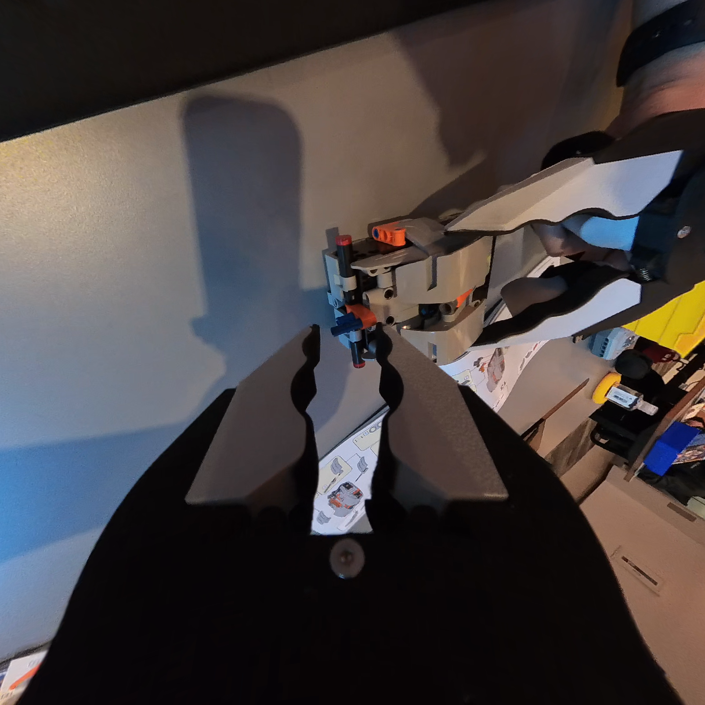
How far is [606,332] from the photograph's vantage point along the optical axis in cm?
42.3

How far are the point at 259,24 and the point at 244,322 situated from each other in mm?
120

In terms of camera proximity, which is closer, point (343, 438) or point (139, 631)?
point (139, 631)

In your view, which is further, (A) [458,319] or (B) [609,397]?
(B) [609,397]

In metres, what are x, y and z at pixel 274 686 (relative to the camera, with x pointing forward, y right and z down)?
(0.038, -0.010, 0.043)

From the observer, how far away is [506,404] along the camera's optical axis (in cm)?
40.0

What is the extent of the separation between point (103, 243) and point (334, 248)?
0.11 metres

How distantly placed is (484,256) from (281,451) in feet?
0.45

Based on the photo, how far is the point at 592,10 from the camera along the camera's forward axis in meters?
0.19

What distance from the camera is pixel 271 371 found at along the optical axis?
10.1cm

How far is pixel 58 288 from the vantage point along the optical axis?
0.12m

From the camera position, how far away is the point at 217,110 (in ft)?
0.40

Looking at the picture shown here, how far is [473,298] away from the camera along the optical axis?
6.63 inches

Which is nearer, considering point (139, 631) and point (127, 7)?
point (139, 631)

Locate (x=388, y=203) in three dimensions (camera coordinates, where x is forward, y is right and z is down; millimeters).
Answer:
(178, 22, -90)

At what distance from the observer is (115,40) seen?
8.8 centimetres

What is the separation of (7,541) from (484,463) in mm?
235

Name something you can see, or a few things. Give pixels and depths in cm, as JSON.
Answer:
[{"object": "orange connector", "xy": [363, 316], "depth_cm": 15.5}]
